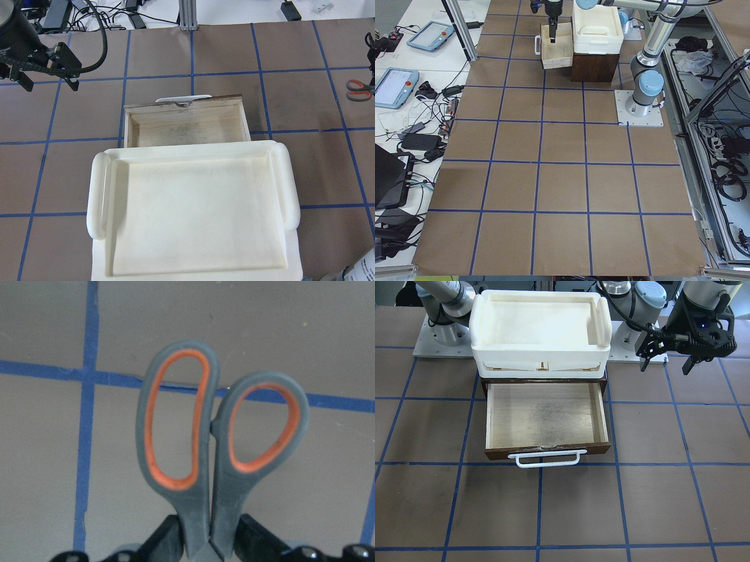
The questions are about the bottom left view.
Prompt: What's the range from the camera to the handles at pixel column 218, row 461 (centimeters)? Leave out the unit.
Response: 14.1

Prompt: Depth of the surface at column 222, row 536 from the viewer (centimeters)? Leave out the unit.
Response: 14.5

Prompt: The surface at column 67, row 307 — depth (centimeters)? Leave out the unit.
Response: 20.6

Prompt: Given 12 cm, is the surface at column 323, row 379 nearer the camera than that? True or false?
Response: False

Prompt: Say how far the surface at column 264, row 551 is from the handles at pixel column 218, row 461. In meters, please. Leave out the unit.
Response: 0.046

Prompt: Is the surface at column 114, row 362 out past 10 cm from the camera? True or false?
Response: True

